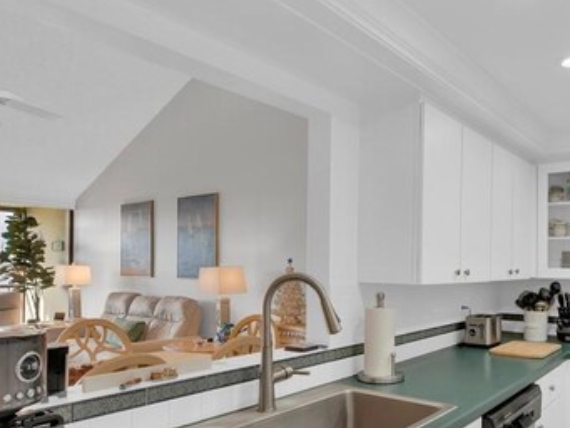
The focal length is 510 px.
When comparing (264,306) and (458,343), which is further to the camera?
(458,343)

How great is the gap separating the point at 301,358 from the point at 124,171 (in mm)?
5443

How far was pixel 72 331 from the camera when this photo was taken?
12.9 feet

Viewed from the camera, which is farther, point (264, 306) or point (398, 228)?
point (398, 228)

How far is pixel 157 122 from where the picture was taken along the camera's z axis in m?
6.47

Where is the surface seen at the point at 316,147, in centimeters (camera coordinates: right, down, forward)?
(15, -29, 233)

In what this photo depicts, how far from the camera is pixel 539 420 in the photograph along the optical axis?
220 centimetres

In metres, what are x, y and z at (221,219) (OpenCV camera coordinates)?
(-0.59, 0.08, 5.31)

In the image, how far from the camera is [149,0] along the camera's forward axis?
164 centimetres

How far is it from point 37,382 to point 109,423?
1.68ft

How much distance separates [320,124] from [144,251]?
4498 mm

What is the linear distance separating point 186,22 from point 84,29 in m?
0.29

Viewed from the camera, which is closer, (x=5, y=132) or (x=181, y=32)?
(x=181, y=32)

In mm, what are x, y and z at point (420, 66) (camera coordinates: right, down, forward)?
(518, -554, 1936)

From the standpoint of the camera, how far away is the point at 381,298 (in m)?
2.15

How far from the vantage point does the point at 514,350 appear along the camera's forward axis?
8.78 feet

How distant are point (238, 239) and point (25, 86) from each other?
258cm

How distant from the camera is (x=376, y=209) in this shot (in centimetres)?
229

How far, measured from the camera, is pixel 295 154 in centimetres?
458

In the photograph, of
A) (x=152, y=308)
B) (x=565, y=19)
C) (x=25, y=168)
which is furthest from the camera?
(x=25, y=168)

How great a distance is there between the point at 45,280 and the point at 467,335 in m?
5.83

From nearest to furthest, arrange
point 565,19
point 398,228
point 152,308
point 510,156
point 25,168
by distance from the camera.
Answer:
point 565,19 → point 398,228 → point 510,156 → point 152,308 → point 25,168

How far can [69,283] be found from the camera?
7.02m
